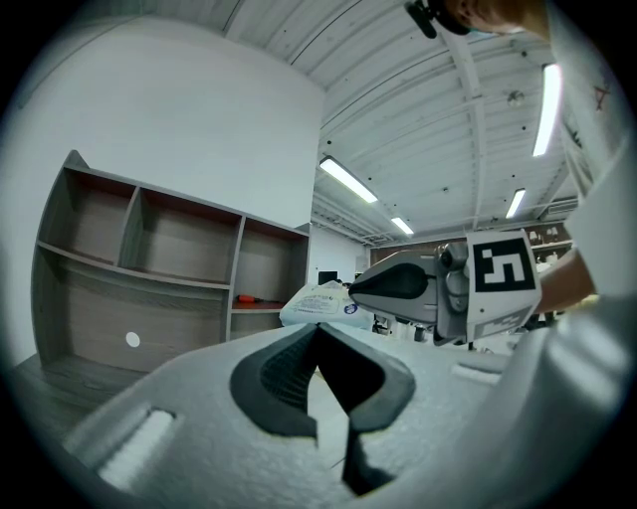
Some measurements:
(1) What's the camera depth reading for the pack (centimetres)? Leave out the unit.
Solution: 18.7
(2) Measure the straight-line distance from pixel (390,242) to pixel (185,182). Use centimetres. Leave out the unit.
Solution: 558.9
